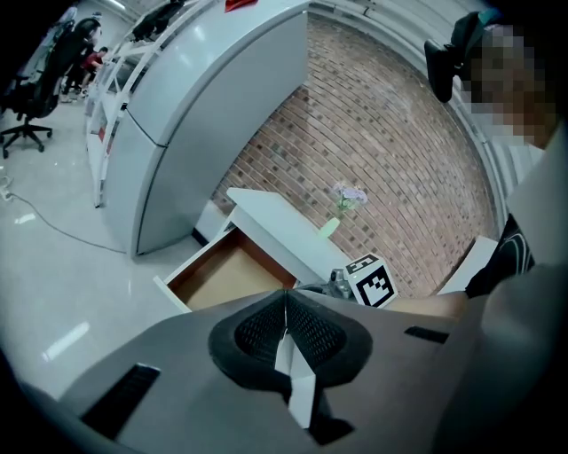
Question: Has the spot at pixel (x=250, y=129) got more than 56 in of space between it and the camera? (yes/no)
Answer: no

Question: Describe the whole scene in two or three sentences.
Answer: Black gripper fingers are in the foreground, facing a white unit with an empty-looking open drawer and a brick-patterned wall behind it. A tall grey cabinet or refrigerator stands to the left, with white shelving, a black office chair and a shiny pale floor beyond it. A cube with a black-and-white marker and some pale purple flowers are near the middle, and a person is partly visible on the right.

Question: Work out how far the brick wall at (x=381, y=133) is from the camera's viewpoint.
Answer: 29.0 in, roughly.

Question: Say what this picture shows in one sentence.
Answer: A wide-angle view from a gripper shows a small white cabinet with an open drawer in front of a brick wall, next to a large grey appliance or cabinet.

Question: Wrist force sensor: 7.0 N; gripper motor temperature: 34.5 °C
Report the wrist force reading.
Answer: 7.0 N

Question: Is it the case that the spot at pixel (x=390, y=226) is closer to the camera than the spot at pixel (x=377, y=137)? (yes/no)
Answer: no

